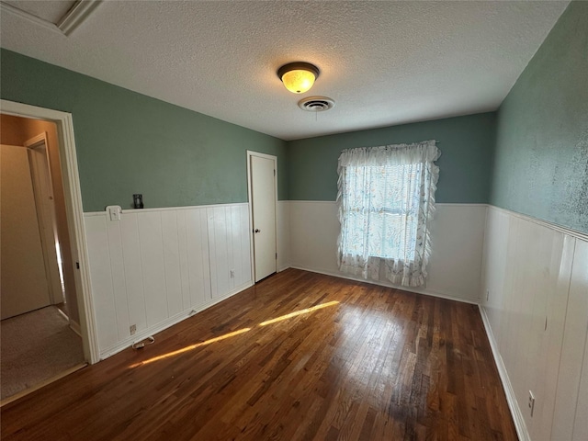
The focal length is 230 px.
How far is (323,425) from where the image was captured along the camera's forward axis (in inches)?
57.7

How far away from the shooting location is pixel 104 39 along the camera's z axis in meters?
1.46

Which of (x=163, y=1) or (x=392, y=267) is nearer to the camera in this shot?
(x=163, y=1)

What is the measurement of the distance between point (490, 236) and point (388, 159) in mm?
1531

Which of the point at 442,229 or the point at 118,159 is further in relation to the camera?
the point at 442,229

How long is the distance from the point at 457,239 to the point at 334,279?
185cm

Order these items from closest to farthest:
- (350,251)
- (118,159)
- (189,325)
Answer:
(118,159) < (189,325) < (350,251)

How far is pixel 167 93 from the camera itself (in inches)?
88.5

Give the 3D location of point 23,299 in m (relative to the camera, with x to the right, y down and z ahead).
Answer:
(-3.30, 0.96, 2.86)

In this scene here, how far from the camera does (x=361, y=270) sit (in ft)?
12.5

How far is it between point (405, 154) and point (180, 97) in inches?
111

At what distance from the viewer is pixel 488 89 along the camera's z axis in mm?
2180

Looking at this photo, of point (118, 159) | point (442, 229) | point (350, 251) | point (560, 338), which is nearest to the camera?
point (560, 338)

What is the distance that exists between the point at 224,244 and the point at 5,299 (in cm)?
253

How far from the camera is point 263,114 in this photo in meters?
2.87

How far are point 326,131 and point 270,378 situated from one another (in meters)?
3.34

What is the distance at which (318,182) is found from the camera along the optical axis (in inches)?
162

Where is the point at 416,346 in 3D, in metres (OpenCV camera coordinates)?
(1.15, 1.19, 2.21)

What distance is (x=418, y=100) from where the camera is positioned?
245cm

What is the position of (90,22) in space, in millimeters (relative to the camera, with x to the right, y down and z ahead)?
(-1133, -1102, 1305)

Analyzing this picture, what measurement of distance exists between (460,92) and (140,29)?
8.68 feet

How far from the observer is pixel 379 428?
145 centimetres
